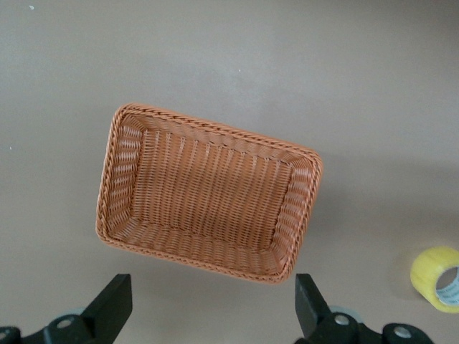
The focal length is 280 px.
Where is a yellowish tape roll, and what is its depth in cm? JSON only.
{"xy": [439, 259], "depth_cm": 50.5}
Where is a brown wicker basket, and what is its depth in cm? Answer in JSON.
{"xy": [212, 196], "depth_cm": 51.2}
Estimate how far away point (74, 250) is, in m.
0.536
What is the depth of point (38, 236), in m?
0.531
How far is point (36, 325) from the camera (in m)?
0.563
